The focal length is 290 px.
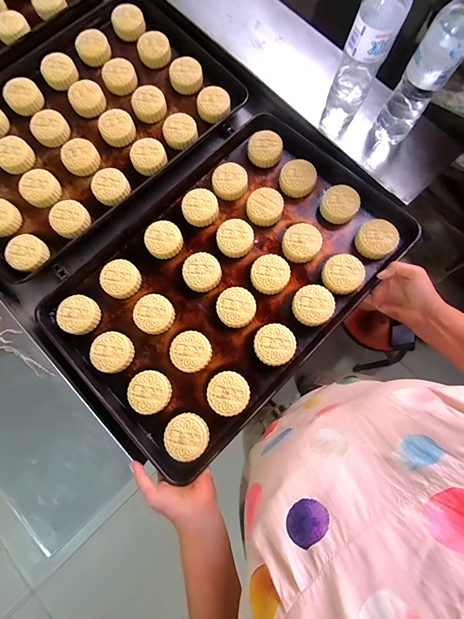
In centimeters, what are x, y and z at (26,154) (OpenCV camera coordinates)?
(-40.8, -30.7, 56.5)

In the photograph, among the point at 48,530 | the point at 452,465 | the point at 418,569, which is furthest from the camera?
the point at 48,530

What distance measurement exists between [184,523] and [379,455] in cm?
27.1

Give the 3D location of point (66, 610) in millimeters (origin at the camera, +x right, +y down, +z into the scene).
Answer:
(-679, 1233, 1196)

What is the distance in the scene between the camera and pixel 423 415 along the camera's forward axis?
0.26m

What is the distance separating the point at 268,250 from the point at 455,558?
454 millimetres

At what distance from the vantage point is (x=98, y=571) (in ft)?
4.26

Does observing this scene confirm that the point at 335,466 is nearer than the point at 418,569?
No

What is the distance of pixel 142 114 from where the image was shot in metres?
0.58

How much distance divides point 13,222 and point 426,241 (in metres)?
1.27

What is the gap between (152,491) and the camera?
0.41 meters

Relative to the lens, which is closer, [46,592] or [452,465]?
[452,465]

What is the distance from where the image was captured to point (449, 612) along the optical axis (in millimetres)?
158

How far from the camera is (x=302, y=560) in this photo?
211 millimetres

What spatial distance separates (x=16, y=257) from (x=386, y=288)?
0.66m

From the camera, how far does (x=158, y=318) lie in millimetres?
493

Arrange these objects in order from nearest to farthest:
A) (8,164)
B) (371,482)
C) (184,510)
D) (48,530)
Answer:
(371,482), (184,510), (48,530), (8,164)

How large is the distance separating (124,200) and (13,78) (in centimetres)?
35.3

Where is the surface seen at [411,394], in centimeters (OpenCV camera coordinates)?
(17.4, 8.2, 28.4)

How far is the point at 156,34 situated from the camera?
1.975ft

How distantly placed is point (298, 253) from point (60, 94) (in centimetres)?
59.8

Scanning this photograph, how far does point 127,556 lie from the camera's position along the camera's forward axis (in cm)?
137.8

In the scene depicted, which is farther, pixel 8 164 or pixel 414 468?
pixel 8 164
